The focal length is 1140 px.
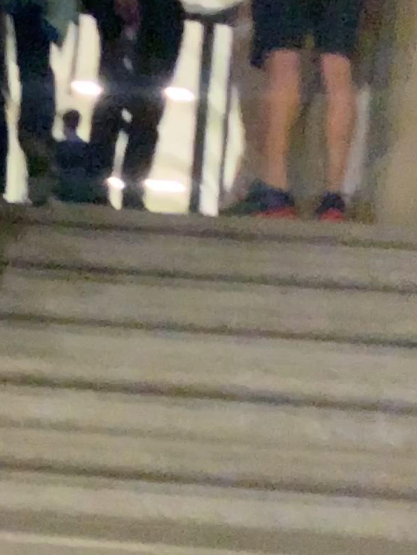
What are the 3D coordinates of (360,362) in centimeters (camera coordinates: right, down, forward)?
(38, 21, 285)

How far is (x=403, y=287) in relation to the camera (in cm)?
331

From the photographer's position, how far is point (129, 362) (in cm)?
277

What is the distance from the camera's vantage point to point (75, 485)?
2.25 meters

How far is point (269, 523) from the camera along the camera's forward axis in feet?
7.30

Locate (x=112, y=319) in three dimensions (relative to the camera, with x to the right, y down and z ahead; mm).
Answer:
(-253, 112, 3007)

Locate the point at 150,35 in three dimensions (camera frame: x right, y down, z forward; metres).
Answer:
(-0.22, -0.91, 4.35)

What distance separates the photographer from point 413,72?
4.10 meters

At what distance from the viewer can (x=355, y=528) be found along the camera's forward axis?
7.37 feet

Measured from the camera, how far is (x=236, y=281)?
3278 mm

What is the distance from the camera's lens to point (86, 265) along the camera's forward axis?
3350mm

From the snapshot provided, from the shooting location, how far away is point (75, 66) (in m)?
3.88
